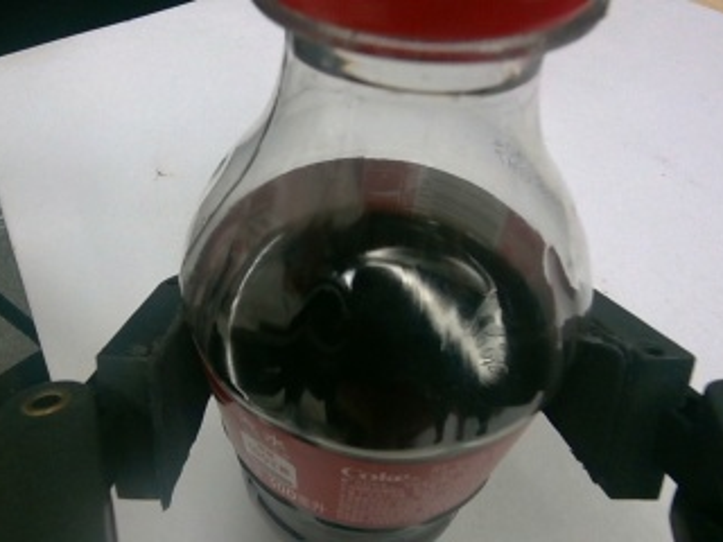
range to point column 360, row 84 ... 2 inches.
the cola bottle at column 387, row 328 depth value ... 3 inches.
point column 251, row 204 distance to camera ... 3 inches.
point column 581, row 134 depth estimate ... 11 inches.
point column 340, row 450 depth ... 3 inches.
